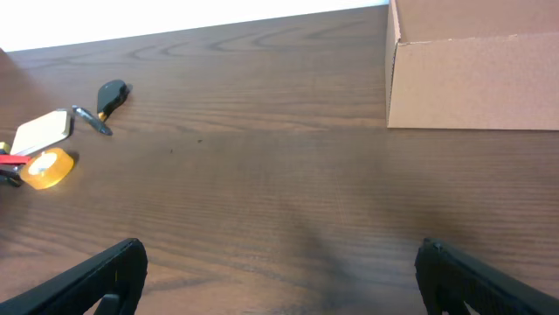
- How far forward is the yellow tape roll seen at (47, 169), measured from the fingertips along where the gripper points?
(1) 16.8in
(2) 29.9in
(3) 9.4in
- 3
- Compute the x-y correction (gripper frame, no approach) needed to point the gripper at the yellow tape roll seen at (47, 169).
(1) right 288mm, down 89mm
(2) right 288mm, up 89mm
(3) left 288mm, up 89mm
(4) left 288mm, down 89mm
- 4
